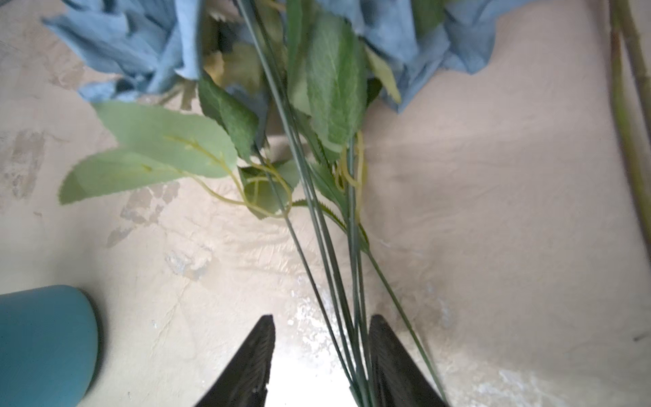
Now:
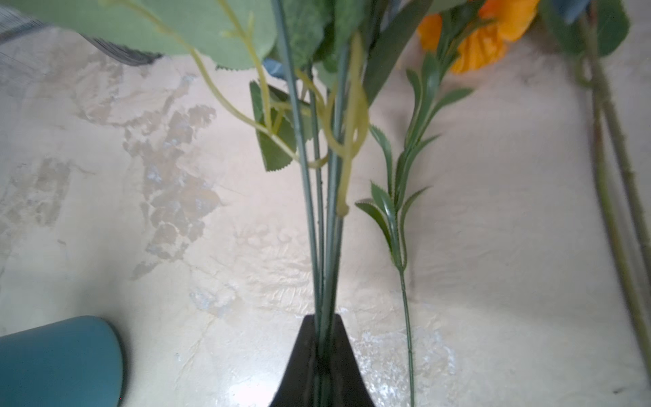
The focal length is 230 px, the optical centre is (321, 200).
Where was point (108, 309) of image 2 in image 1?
[84, 279]
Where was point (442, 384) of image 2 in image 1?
[434, 339]
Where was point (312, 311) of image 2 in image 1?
[292, 270]
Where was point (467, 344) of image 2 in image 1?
[462, 294]
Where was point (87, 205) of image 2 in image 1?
[62, 174]
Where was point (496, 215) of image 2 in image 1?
[497, 149]
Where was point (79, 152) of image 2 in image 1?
[53, 120]
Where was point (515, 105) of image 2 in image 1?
[521, 23]
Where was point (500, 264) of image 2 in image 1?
[501, 203]
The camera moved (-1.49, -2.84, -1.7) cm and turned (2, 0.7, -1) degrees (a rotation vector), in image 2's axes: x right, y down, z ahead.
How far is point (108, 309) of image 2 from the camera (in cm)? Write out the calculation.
Match in image 1: (84, 279)
Lens distortion: small, but non-square pixels can throw off triangulation
Estimated depth ≈ 22.3 cm
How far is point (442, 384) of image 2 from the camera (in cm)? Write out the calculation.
Match in image 1: (434, 339)
Lens distortion: small, but non-square pixels can throw off triangulation
Estimated depth ≈ 13.5 cm
